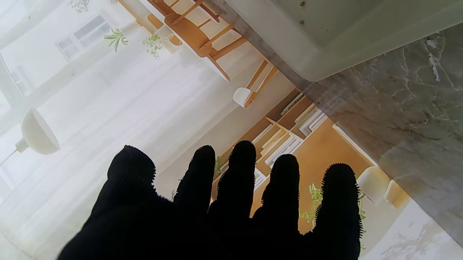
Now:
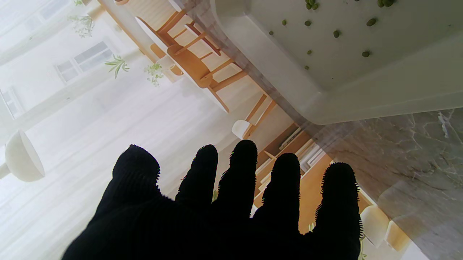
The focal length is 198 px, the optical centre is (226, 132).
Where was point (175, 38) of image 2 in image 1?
[171, 6]
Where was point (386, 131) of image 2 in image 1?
[381, 84]
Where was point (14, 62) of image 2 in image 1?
[17, 42]
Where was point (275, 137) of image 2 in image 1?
[277, 103]
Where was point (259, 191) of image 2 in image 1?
[261, 156]
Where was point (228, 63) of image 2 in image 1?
[227, 29]
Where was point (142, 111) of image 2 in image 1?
[144, 83]
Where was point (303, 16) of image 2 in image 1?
out of view
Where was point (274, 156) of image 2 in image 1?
[275, 122]
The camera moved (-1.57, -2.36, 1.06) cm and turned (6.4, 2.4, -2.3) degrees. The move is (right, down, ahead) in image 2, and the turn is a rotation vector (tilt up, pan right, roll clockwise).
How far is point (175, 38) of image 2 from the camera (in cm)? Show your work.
Match in image 1: (171, 6)
Lens distortion: small
Corrected for the turn = (171, 6) rotated by (-6.4, -2.4, 2.3) degrees = (170, 32)
Shift in y = 32 - 38 = -6 px, too small to triangulate
Estimated depth ≈ 58.4 cm
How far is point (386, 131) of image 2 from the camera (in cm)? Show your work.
Match in image 1: (381, 84)
Lens distortion: small
Corrected for the turn = (381, 84) rotated by (-6.4, -2.4, 2.3) degrees = (367, 114)
Shift in x = 367 - 386 = -19 px
Pixels from centre = 367 - 226 = 141 px
Depth = (focal length * move right - pixels from centre * move ahead) / shift = (198 * (-1.57) - 141 * 1.06) / (-19) = (-310.86 - 149.46) / (-19) = -460.32 / (-19) = 24.2 cm
